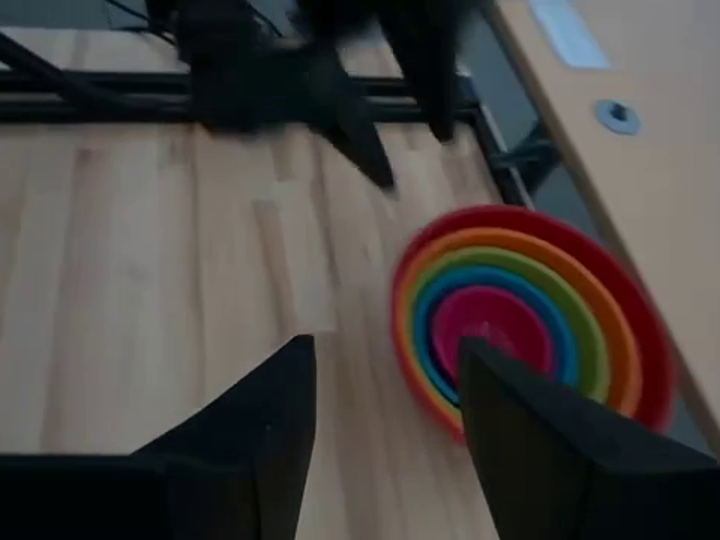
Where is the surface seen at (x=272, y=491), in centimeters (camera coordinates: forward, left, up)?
(6.7, 1.2, -3.1)

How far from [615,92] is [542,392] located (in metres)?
0.847

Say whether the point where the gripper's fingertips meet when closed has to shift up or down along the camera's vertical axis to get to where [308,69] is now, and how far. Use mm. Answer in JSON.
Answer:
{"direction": "up", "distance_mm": 111}

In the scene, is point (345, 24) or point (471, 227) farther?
point (471, 227)

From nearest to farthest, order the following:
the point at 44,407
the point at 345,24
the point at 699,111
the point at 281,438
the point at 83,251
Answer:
the point at 281,438, the point at 345,24, the point at 44,407, the point at 83,251, the point at 699,111

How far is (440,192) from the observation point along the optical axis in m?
0.635

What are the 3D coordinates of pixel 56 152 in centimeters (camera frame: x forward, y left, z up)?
(54.9, 35.8, 13.9)

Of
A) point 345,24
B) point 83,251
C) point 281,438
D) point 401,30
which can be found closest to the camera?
point 281,438

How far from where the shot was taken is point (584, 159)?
67.6 centimetres

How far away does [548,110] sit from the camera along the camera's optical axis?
0.736 m

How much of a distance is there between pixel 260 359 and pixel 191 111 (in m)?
0.338

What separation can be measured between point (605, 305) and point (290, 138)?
41.7 cm

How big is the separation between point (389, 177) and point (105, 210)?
38.4cm

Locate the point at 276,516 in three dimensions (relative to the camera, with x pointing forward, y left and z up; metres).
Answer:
(0.070, 0.012, -0.036)

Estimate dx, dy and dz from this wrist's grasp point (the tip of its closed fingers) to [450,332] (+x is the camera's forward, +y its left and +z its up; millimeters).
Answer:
(361, -81, -41)

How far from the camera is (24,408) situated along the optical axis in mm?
406

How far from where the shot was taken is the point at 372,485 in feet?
1.424

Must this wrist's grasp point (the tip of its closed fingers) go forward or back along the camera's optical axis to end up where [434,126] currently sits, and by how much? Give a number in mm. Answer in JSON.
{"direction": "forward", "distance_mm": 189}

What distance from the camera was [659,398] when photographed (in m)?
0.418

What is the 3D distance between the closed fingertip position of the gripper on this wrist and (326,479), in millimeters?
363

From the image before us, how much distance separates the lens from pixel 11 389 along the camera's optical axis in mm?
412

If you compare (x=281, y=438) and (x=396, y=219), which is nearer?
(x=281, y=438)

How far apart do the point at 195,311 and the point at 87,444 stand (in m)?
0.152

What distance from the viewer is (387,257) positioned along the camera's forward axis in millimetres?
566

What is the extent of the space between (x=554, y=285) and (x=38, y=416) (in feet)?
1.624

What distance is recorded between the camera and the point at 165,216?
0.534 meters

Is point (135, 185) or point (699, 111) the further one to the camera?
point (699, 111)
